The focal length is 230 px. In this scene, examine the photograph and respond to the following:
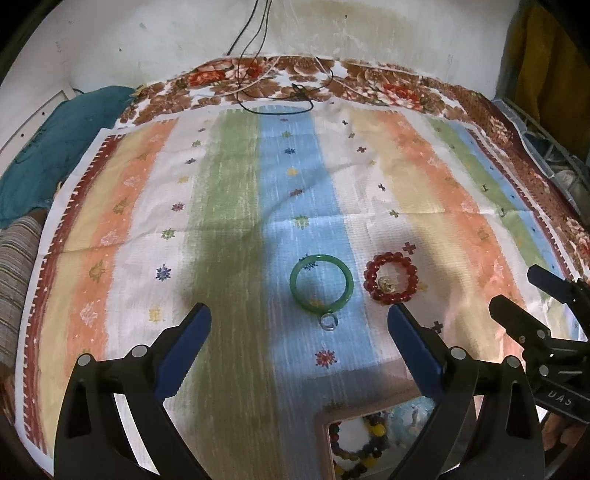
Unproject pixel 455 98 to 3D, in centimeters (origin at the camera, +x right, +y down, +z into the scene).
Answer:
(66.2, -61.1, 63.6)

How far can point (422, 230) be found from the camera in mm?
308

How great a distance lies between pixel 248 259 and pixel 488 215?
471 millimetres

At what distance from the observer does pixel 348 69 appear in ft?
2.02

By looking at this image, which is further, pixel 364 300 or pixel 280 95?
pixel 280 95

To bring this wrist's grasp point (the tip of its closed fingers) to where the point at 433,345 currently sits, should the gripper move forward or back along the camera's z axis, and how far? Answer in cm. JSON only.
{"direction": "back", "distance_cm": 5.9}

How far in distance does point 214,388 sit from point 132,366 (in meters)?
0.17

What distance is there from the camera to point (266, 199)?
0.33 metres

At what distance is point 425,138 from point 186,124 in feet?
2.02

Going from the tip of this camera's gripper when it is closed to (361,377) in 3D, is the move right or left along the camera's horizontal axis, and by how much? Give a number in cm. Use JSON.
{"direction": "right", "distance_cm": 6.6}

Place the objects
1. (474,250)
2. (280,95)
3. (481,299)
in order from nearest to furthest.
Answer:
(481,299)
(474,250)
(280,95)

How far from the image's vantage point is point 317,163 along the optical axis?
0.38 m

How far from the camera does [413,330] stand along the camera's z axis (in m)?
0.08

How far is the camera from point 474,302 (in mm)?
246

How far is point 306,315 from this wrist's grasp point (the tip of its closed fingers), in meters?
0.12

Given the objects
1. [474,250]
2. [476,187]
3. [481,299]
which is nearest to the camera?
[481,299]

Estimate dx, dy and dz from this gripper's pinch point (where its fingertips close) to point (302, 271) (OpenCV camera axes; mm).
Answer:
(4, -2, 139)

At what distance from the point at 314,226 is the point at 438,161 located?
37.1 centimetres

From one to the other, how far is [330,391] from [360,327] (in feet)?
0.26

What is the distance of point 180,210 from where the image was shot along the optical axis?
0.31 meters

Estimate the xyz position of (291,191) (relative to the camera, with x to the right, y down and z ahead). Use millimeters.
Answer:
(-12, -80, 341)

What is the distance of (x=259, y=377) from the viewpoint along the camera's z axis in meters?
0.20

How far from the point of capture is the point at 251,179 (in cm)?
35.3

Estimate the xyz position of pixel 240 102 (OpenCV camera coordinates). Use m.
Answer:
(-0.163, -0.392, 0.528)

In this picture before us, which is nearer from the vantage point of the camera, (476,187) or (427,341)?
(427,341)

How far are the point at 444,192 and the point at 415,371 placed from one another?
40.2 cm

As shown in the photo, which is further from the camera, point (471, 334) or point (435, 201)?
point (435, 201)
